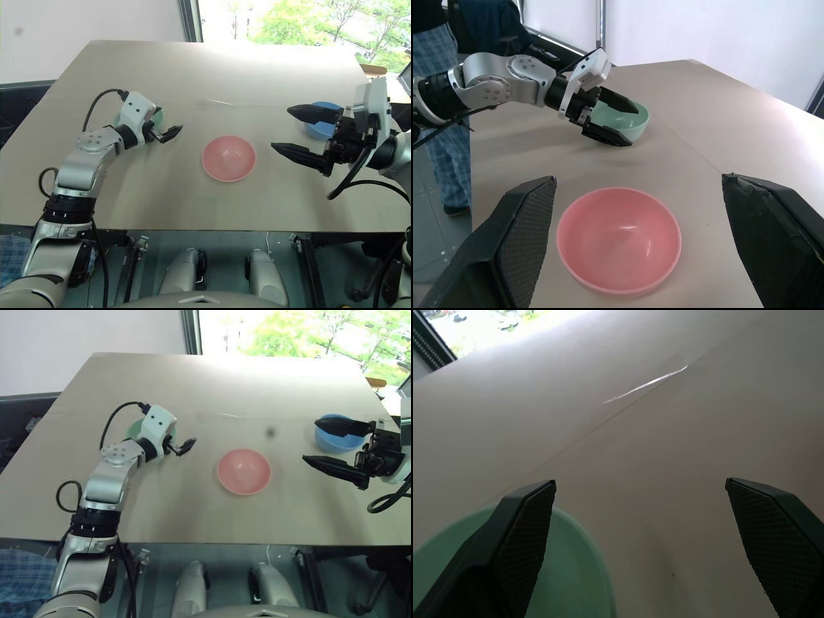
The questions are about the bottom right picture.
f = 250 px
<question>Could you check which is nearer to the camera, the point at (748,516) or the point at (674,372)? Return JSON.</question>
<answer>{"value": "point at (748,516)"}</answer>
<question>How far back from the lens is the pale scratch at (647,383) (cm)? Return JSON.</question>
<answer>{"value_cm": 28.5}</answer>
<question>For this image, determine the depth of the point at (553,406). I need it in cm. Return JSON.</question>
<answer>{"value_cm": 30.7}</answer>
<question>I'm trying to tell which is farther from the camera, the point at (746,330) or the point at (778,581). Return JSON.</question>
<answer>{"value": "point at (746,330)"}</answer>
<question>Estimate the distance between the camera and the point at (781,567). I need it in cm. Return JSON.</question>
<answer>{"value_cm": 6.9}</answer>
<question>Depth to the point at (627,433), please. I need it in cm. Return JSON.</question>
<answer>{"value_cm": 24.3}</answer>
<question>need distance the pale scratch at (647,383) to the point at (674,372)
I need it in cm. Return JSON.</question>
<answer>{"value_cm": 3.3}</answer>
